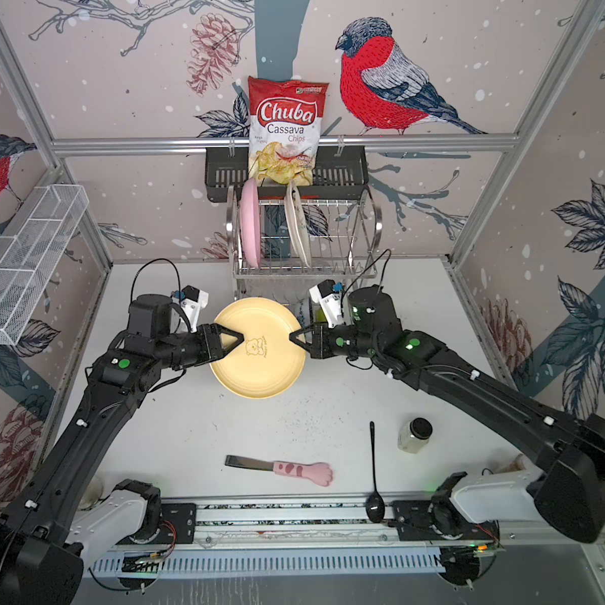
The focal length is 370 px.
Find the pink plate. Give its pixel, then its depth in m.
(249, 209), 0.712 m
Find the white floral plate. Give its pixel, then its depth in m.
(295, 204), 0.862 m
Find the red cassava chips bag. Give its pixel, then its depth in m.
(284, 120), 0.841 m
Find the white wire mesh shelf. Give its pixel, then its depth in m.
(17, 268), 0.788 m
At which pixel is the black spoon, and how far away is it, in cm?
(375, 510), 76.2 cm
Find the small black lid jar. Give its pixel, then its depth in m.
(413, 435), 0.773 m
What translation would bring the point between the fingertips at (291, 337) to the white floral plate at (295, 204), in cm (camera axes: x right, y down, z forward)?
1.7, -30.0, 9.8
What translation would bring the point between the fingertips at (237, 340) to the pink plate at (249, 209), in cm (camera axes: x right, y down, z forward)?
2.5, -25.7, -2.0
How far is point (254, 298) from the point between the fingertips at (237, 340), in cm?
9.2
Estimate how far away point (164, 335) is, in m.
0.594
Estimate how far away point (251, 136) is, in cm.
87.7
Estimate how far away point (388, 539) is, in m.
0.732
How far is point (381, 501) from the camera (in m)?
0.769
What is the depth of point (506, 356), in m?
1.033
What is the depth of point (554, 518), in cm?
44.5
